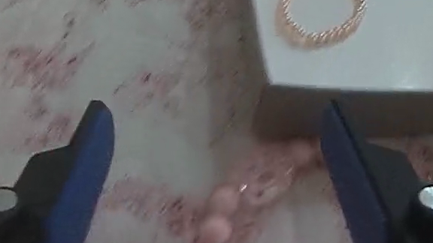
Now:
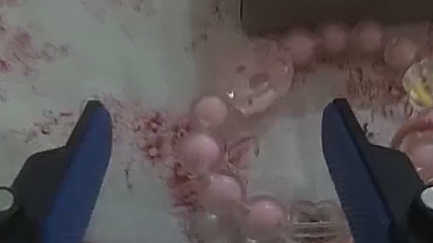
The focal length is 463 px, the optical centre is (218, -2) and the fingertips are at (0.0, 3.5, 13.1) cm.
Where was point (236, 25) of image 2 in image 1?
[249, 131]
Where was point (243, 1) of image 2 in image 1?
[258, 114]
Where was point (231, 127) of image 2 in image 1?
[241, 213]
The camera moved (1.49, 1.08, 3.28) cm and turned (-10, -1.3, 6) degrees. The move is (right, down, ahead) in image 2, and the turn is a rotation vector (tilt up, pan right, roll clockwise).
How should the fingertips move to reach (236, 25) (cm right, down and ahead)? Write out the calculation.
In image 1: (249, 131)
Lens distortion: too large to triangulate
Estimated depth ≈ 16.4 cm
Right of the camera = (x − centre x) × depth ÷ focal length = (236 − 218) × 16.4 ÷ 463 = 0.6 cm
Down from the camera = (y − centre y) × depth ÷ focal length = (25 − (-2)) × 16.4 ÷ 463 = 1.0 cm
Offset = (right, down, depth) − fingertips = (0.6, 1.0, 16.4) − (0.0, 3.5, 13.1) = (0.6, -2.5, 3.3) cm
Is that point where the fingertips would close? no
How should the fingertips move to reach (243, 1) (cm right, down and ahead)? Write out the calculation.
In image 1: (258, 114)
Lens distortion: small
Without the rotation = (258, 114) rotated by (10, 1.3, -6) degrees = (275, 26)
Shift in x = 275 − 243 = 32 px
Pixels from centre = 275 − 218 = 57 px
Depth = (focal length × move right − pixels from centre × move ahead) ÷ shift = (463 × 1.49 − 57 × 3.28) ÷ 32 = (689.87 − 186.96) ÷ 32 = 502.91 ÷ 32 = 15.7 cm
Right of the camera = (x − centre x) × depth ÷ focal length = (243 − 218) × 15.7 ÷ 463 = 0.8 cm
Down from the camera = (y − centre y) × depth ÷ focal length = (1 − (-2)) × 15.7 ÷ 463 = 0.1 cm
Offset = (right, down, depth) − fingertips = (0.8, 0.1, 15.7) − (0.0, 3.5, 13.1) = (0.8, -3.4, 2.6) cm
Is that point where the fingertips would close? no
